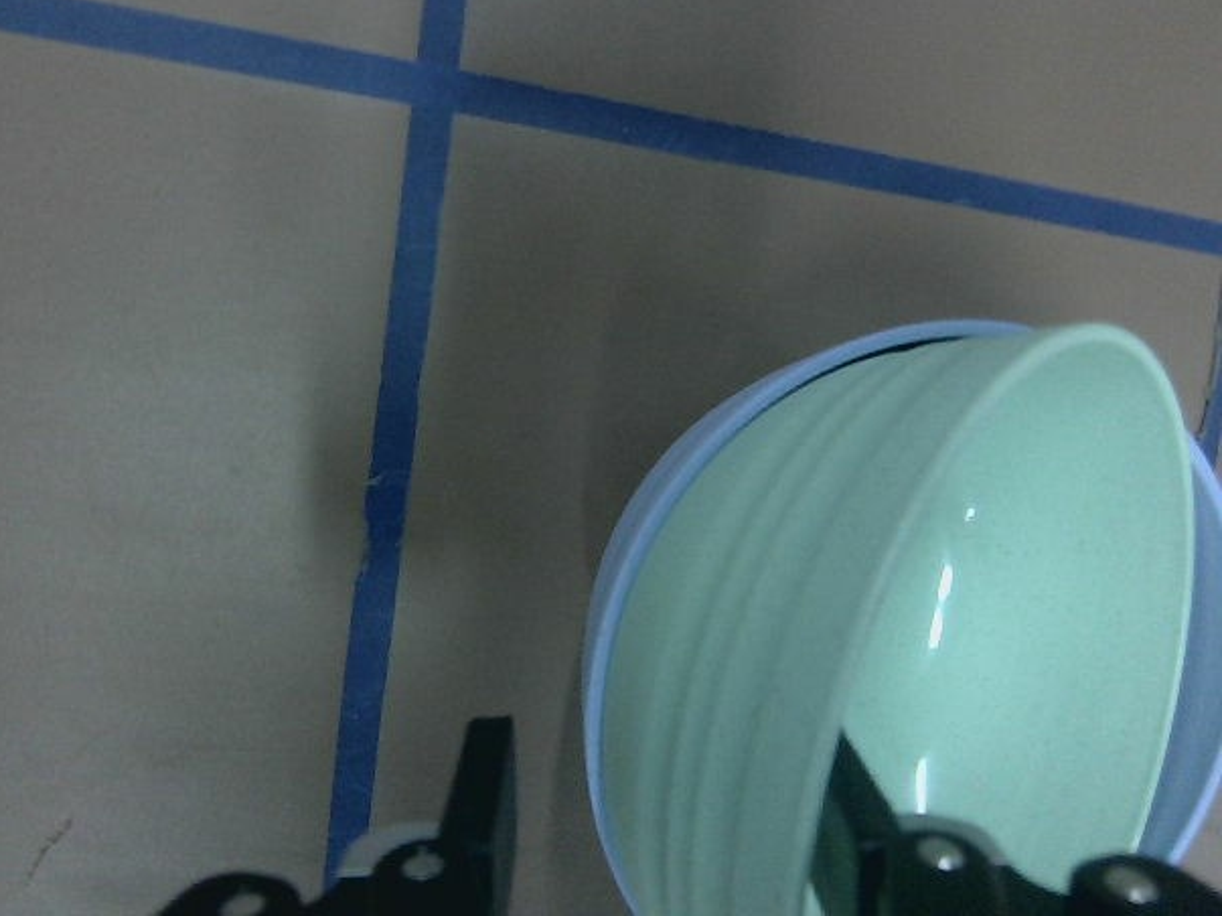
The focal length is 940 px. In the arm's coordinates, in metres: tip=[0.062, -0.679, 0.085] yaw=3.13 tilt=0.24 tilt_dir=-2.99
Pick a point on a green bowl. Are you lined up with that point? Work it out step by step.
Green bowl: pixel (979, 611)
Where the gripper would land: (649, 767)
Gap right in the picture ~ 0.110 m
Gap up in the picture ~ 0.003 m
Picture right, in the arm's axes = (cos(yaw), sin(yaw)) = (cos(3.13), sin(3.13)) = (-1.000, 0.012)
Picture up, in the arm's axes = (-sin(yaw), cos(yaw)) = (-0.012, -1.000)
Move = gap right * picture right + gap up * picture up = 0.110 * (-1.000, 0.012) + 0.003 * (-0.012, -1.000) = (-0.110, -0.002) m
Target = tip + move = (0.062, -0.679) + (-0.110, -0.002) = (-0.048, -0.681) m
Length of the move = sqrt((-0.110)**2 + (-0.002)**2) = 0.110 m
Lined up (within 0.02 m)? 0.110 >= 0.02, so no
